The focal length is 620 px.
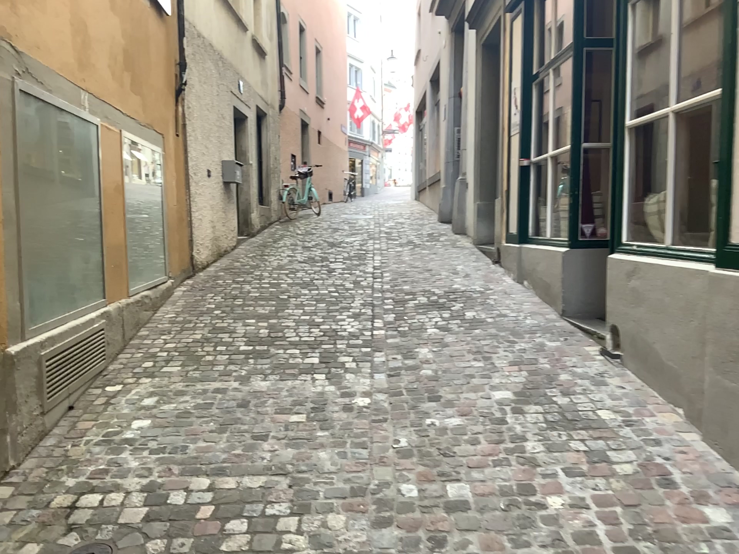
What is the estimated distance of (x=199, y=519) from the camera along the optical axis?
2377 millimetres

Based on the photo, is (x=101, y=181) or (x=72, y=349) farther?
(x=101, y=181)

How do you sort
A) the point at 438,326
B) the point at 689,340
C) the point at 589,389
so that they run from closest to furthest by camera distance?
the point at 689,340 < the point at 589,389 < the point at 438,326

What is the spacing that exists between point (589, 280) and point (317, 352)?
207 cm

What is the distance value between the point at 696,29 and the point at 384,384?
276 centimetres

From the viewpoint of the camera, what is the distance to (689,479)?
2.49m

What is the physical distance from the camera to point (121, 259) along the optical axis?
4.42 metres

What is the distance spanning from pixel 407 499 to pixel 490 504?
325 millimetres

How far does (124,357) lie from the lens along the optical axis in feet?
13.9

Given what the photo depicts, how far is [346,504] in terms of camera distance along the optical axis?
7.96 ft

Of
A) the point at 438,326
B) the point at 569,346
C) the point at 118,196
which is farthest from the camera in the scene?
the point at 438,326

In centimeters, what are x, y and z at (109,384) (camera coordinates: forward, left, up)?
(375, 155, -65)

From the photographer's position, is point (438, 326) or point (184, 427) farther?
point (438, 326)

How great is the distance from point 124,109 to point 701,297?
402cm

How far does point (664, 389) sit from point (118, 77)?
414 centimetres

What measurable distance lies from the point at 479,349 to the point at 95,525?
2.61 metres

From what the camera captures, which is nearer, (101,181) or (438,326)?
(101,181)

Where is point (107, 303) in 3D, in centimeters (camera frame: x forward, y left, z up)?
(410, 171, -17)

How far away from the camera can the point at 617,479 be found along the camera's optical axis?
2.50 meters

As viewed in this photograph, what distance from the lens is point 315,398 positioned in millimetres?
3469

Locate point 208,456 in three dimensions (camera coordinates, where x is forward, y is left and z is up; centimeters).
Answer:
(286, 72, -83)

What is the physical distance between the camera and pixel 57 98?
3.38 m

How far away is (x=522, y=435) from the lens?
2912mm
